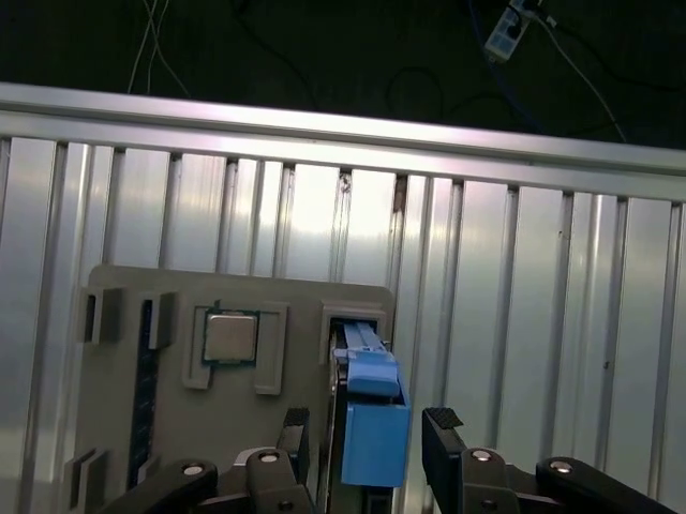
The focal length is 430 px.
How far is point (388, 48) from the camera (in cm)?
114.1
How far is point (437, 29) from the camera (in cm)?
114.3
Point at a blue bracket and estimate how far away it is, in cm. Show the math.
Position in the image: (377, 412)
Edges: (348, 406), (409, 402)
Size in the image = sqrt((409 - 348)^2 + (406 - 402)^2) = 61 px
Physical size ≈ 2.1 cm
Distance = focal length * physical size / size in the image = 430 * 2.1 / 61 = 14.8 cm
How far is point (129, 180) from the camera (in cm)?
29.8
